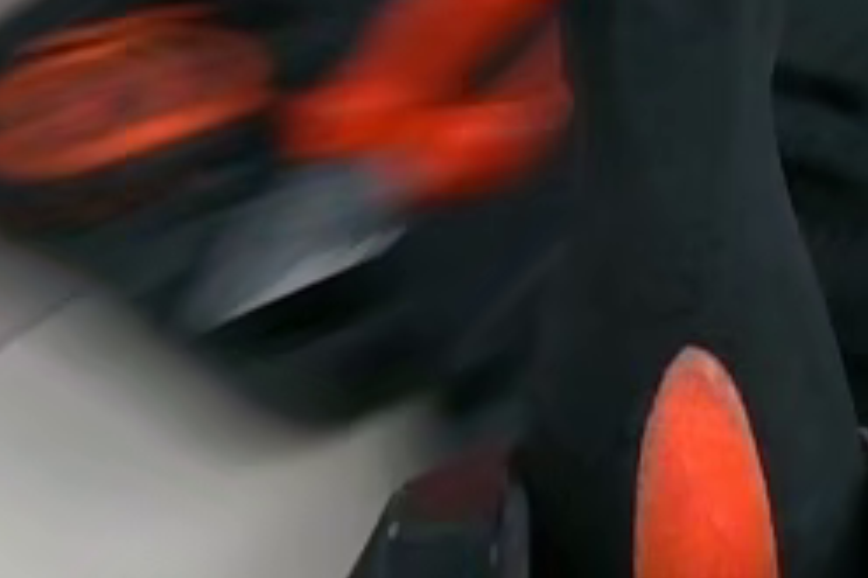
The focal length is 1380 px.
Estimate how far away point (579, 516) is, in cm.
8.1
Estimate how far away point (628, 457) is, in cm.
8.0
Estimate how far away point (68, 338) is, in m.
0.275
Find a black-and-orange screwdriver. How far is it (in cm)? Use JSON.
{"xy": [701, 520], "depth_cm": 7.8}
